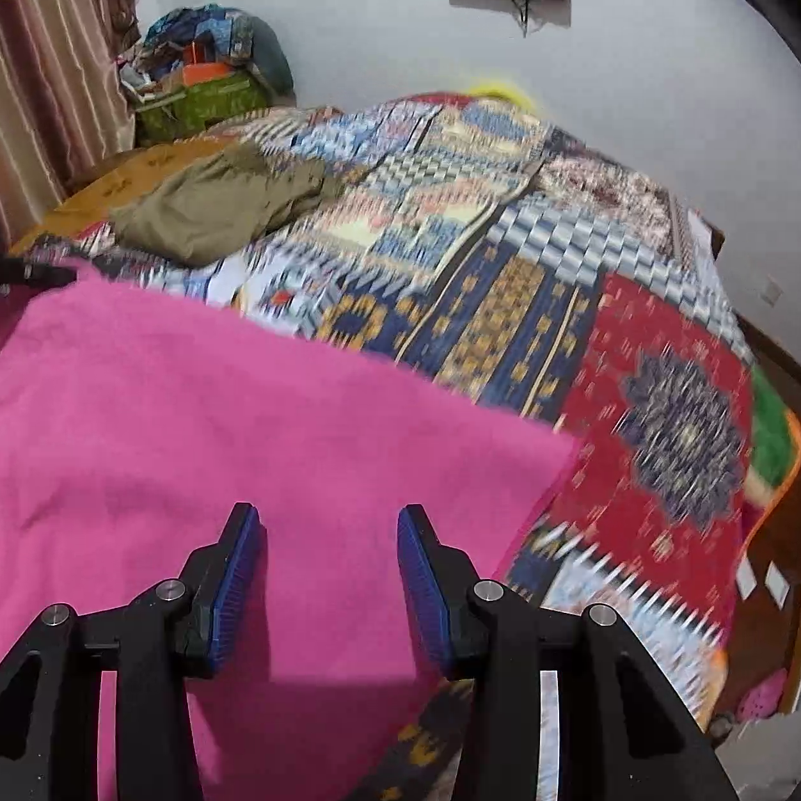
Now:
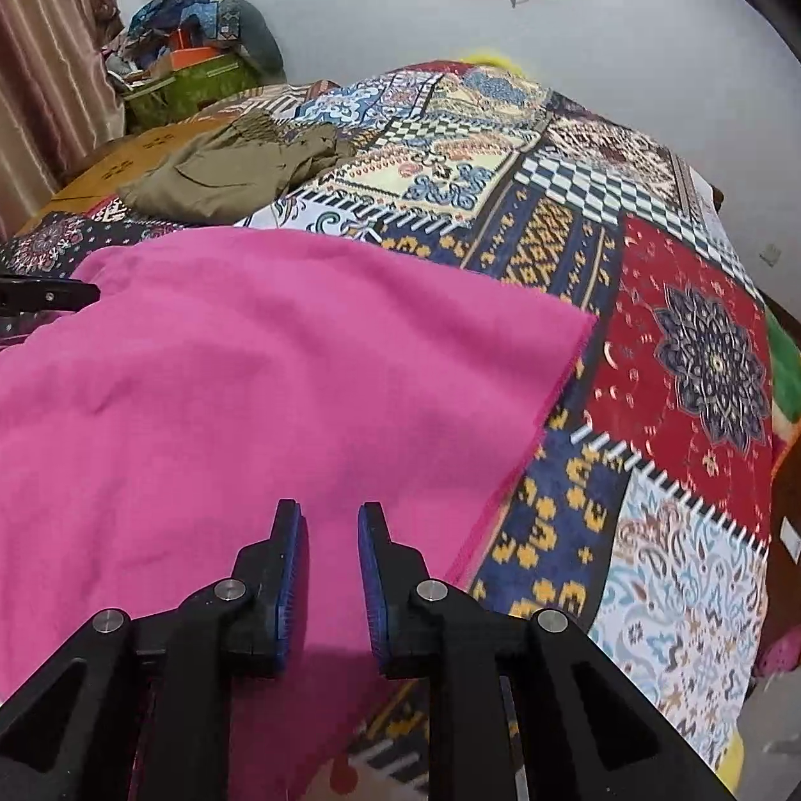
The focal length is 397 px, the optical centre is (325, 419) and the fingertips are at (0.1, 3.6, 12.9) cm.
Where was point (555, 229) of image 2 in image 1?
[521, 291]
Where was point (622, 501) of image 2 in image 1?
[549, 587]
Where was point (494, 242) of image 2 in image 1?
[452, 306]
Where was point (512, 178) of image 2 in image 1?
[484, 233]
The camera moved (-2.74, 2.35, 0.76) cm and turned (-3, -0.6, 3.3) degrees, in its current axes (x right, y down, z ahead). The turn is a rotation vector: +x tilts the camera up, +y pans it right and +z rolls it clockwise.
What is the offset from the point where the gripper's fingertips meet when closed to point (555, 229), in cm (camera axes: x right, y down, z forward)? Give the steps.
In image 1: (521, 291)
Lens distortion: too large to triangulate
Estimated depth ≈ 19.6 cm
Right of the camera ≈ 14.3 cm
Down from the camera ≈ -11.9 cm
Offset = (right, down, depth) − fingertips = (14.3, -11.9, 19.6) − (0.1, 3.6, 12.9) = (14.2, -15.5, 6.7) cm
Between the fingers? no
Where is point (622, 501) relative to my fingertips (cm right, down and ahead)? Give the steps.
In image 1: (549, 587)
Lens distortion: too large to triangulate
Estimated depth ≈ 13.4 cm
Right of the camera ≈ 12.9 cm
Down from the camera ≈ 3.5 cm
Offset = (right, down, depth) − fingertips = (12.9, 3.5, 13.4) − (0.1, 3.6, 12.9) = (12.8, -0.1, 0.5) cm
Between the fingers? no
